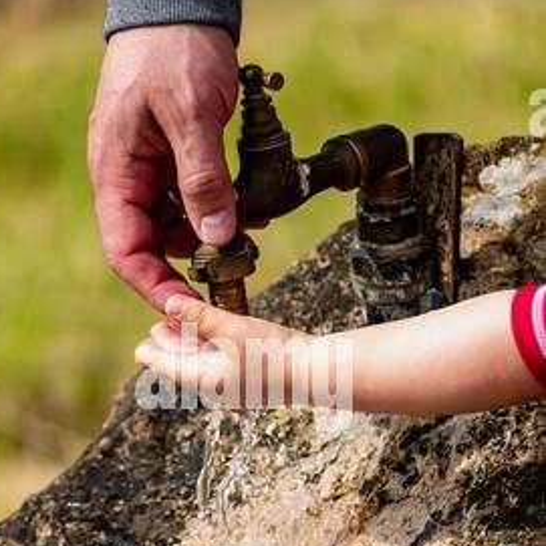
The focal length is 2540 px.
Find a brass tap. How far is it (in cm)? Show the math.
Position in the image: (383, 208)
Opposite edges: (238, 174), (458, 238)
Size in the image = sqrt((458 - 238)**2 + (238 - 174)**2) = 229 px
True size ~ 12.7 cm
Distance = focal length * true size / size in the image = 2540 * 12.7 / 229 = 140.9 cm
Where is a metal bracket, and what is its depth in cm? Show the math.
Position in the image: (440, 202)
Opposite edges: (436, 133), (448, 301)
Size in the image = sqrt((448 - 436)**2 + (301 - 133)**2) = 168 px
True size ~ 9.4 cm
Distance = focal length * true size / size in the image = 2540 * 9.4 / 168 = 142.1 cm
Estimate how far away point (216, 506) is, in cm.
146.2
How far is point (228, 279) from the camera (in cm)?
135.5
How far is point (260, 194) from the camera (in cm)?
136.6
